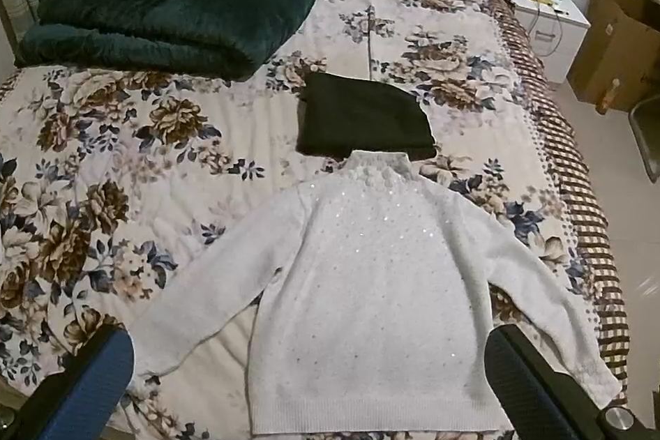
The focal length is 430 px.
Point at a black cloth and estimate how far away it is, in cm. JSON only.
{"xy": [347, 114], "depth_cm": 95.5}
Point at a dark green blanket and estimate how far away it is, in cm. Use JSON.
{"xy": [212, 23], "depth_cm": 100.3}
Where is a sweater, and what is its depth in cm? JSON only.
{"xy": [371, 265], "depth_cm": 76.7}
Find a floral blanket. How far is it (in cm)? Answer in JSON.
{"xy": [123, 173], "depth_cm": 86.9}
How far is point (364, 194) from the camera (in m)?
0.86
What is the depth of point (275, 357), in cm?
66.4
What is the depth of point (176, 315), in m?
0.70
